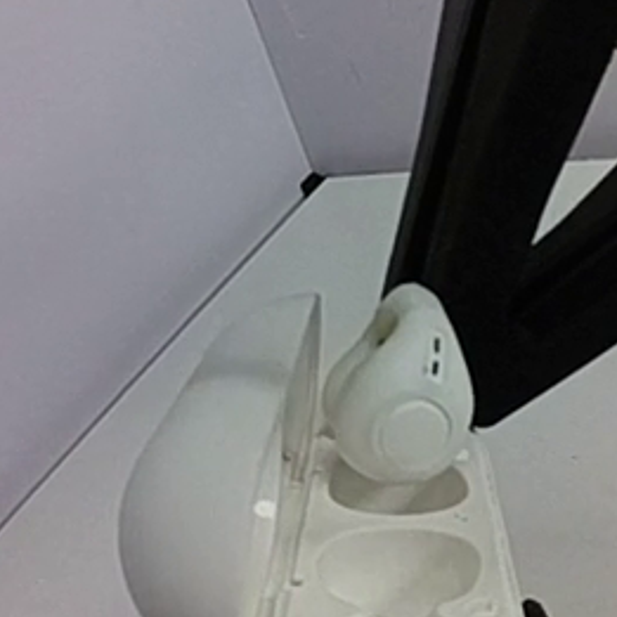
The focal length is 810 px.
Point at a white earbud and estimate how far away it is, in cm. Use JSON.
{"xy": [400, 403], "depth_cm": 8.8}
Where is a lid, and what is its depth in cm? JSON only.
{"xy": [211, 509], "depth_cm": 6.8}
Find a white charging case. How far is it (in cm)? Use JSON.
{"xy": [306, 575], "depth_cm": 7.2}
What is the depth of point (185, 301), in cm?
76.8
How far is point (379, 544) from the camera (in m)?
0.078
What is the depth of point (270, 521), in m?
0.070
